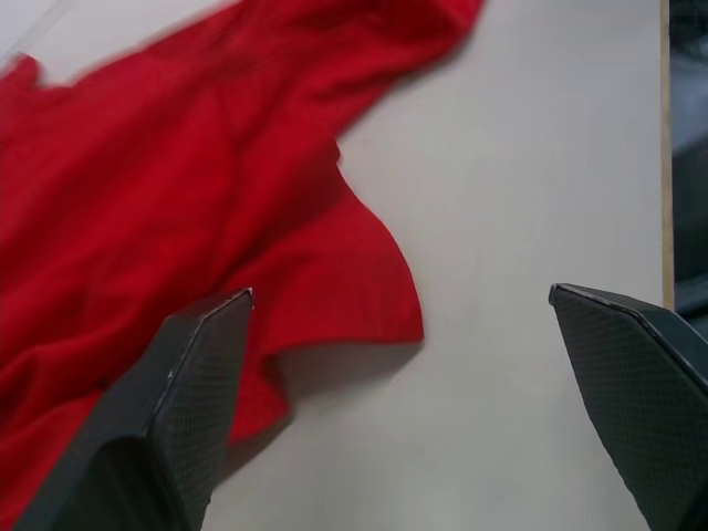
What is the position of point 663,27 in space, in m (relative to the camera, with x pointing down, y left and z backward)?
(-0.107, -0.139, -0.193)

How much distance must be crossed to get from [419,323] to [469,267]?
0.089 feet

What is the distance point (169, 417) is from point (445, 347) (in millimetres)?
95

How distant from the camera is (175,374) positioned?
0.061 m

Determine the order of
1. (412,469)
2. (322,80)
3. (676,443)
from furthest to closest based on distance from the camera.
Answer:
(322,80) → (412,469) → (676,443)

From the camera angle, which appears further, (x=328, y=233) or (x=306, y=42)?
(x=306, y=42)

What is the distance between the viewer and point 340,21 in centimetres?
22.6

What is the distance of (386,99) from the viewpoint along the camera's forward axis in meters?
0.209

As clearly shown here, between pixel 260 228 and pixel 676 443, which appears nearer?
pixel 676 443

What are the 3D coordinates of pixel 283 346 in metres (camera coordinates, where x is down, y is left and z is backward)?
(0.023, 0.020, -0.122)

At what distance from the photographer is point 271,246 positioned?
154 mm

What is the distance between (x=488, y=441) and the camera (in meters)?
0.117

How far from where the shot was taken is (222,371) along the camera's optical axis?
78 mm

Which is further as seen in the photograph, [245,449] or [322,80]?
[322,80]

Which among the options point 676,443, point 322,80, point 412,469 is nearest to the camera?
point 676,443

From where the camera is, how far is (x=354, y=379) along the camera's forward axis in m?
0.138

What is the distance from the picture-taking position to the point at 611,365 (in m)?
0.078

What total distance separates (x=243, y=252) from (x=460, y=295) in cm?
7.5

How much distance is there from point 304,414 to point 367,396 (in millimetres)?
21

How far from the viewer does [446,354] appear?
0.135 meters

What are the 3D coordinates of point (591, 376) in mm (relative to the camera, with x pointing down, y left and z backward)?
(22, -47, -85)
